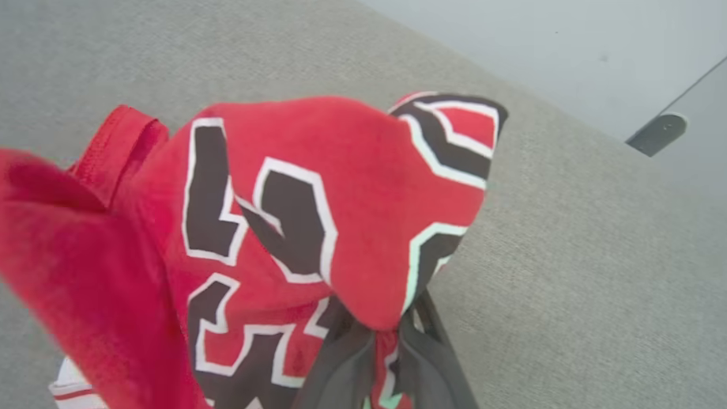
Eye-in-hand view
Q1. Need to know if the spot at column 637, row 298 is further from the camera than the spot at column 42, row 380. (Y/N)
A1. Y

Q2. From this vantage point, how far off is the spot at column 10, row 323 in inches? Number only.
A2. 8.0

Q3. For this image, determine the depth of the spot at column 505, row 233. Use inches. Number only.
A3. 10.6

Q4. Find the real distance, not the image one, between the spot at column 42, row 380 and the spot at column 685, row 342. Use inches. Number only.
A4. 15.8

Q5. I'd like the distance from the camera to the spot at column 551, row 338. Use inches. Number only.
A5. 9.5

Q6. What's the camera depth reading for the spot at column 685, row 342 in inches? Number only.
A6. 10.3

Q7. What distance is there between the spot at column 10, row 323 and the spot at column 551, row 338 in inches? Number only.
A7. 12.2

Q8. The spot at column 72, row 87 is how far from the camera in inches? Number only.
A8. 10.3

